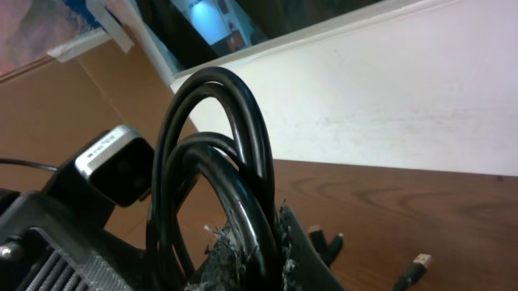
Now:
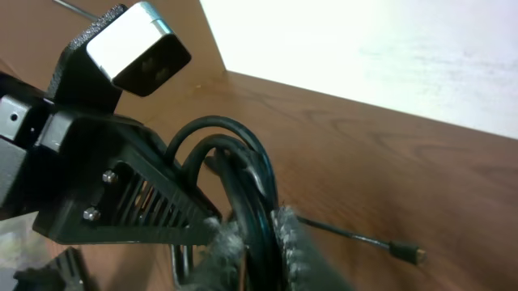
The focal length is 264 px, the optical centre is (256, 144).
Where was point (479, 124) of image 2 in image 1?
[448, 166]
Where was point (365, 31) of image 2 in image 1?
[325, 104]
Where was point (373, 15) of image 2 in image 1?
[328, 92]
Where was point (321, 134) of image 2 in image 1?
[310, 201]
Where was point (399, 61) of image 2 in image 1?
[361, 124]
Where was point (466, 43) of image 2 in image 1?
[410, 103]
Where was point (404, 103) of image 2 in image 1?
[377, 158]
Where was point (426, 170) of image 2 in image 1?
[415, 220]
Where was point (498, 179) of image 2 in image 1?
[481, 217]
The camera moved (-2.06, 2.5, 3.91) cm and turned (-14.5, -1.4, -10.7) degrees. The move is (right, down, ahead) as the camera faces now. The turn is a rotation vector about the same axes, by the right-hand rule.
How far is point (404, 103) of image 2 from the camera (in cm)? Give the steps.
Same point in image 1: (377, 158)
Lens distortion: small
Without the rotation = (377, 158) rotated by (14.5, 1.4, 10.7) degrees = (387, 114)
Disparity in x = 387 - 404 = -17 px
Pixels from centre = 387 - 256 = 131 px
Depth = (focal length * move right - pixels from centre * move ahead) / disparity = (264 * (-2.06) - 131 * 3.91) / (-17) = (-543.84 - 512.21) / (-17) = -1056.05 / (-17) = 62.1 cm
